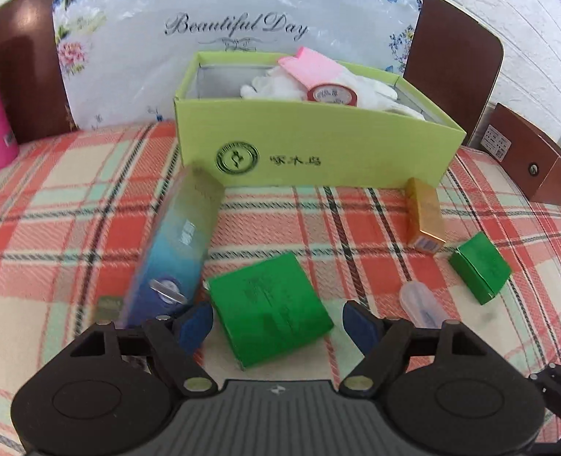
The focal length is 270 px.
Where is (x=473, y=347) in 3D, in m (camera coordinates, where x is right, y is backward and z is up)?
(0.065, -0.067, -0.039)

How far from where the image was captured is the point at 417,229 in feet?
0.721

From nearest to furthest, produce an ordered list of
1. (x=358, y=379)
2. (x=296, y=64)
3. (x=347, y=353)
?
(x=358, y=379), (x=347, y=353), (x=296, y=64)

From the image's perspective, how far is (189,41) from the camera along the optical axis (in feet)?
0.864

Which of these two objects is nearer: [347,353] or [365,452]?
[365,452]

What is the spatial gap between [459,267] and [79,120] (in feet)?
1.681

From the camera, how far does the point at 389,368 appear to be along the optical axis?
65 mm

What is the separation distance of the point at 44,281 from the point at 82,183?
0.117 metres

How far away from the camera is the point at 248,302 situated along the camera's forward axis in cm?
15.6

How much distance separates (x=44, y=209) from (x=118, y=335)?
21.9cm

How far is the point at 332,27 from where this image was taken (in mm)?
274

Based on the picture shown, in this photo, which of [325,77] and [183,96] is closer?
[183,96]

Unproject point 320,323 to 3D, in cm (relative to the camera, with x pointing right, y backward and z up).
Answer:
(2.4, -15.3, -5.6)

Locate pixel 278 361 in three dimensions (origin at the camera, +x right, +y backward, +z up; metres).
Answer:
(-0.001, -0.154, -0.082)

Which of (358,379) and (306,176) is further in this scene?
(306,176)

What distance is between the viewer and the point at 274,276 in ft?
0.554

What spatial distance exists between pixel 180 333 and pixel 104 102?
0.355 m

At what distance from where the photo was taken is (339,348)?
16.3 centimetres

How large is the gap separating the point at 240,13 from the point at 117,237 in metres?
0.283

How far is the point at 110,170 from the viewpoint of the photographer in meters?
0.245

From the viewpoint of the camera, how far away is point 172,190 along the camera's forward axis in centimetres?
19.1

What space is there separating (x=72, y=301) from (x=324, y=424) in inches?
7.64

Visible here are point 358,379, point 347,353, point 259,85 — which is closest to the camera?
point 358,379
